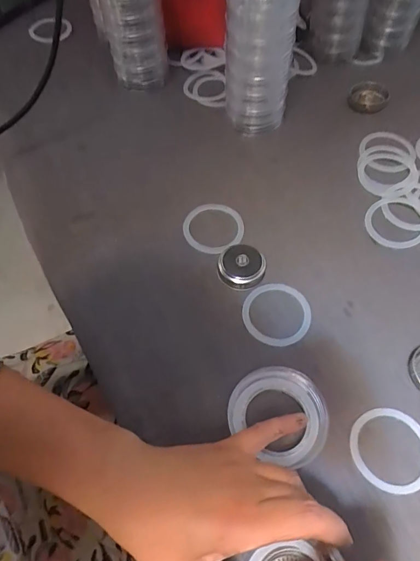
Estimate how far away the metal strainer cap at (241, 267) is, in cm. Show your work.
Opposite edges: (217, 267), (266, 267)
True size ≈ 4.5 cm
Size in the image = 266 - 217 = 49 px
Focal length ≈ 410 px
Depth = focal length × true size / size in the image = 410 × 4.5 / 49 = 37.7 cm
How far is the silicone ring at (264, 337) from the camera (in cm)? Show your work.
Opposite edges: (241, 315), (311, 315)
True size ≈ 6.1 cm
Size in the image = 311 - 241 = 70 px
Depth = focal length × true size / size in the image = 410 × 6.1 / 70 = 35.7 cm
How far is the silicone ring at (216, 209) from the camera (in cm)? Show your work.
Opposite edges: (182, 229), (244, 229)
True size ≈ 6.1 cm
Size in the image = 244 - 182 = 62 px
Depth = focal length × true size / size in the image = 410 × 6.1 / 62 = 40.3 cm
